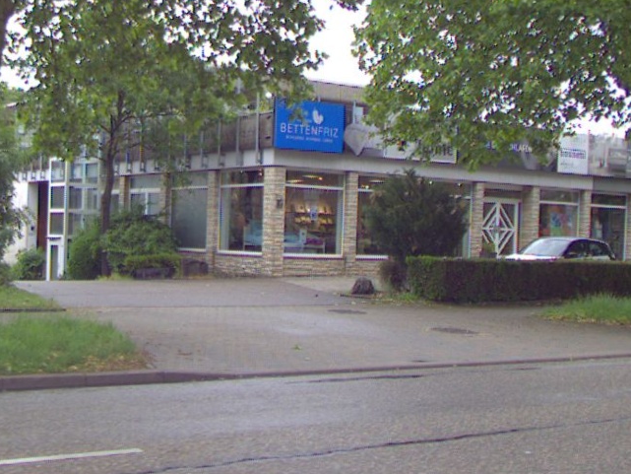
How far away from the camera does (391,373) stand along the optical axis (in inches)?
464

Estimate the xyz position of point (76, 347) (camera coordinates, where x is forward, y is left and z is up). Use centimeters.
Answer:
(1100, 277, -124)

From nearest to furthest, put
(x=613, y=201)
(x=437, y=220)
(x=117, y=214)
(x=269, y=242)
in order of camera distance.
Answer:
1. (x=437, y=220)
2. (x=269, y=242)
3. (x=117, y=214)
4. (x=613, y=201)

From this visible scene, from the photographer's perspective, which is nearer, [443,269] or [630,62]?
[630,62]

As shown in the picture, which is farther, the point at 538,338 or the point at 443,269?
the point at 443,269

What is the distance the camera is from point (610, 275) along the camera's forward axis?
26970mm

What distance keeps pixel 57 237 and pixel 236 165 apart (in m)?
7.58

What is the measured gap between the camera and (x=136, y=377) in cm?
1080

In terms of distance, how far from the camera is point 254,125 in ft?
100

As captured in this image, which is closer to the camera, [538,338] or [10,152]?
[538,338]

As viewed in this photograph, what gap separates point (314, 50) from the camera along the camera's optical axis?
12.8m

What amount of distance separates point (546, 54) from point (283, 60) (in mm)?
6322

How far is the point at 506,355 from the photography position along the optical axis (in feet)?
47.7

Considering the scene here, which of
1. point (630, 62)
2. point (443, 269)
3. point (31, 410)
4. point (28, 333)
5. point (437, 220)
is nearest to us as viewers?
point (31, 410)

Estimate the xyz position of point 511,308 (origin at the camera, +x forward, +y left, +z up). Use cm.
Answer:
(2097, -380, -140)

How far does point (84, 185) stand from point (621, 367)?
1152 inches

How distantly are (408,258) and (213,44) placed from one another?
11.5m

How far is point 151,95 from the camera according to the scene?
2938 cm

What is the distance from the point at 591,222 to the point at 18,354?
38.7 meters

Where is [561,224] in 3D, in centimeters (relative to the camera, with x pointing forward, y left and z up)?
(4090, -923, 46)

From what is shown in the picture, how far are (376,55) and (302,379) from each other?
15258 mm

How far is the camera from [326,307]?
19.1 m

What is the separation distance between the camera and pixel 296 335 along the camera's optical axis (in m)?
15.0
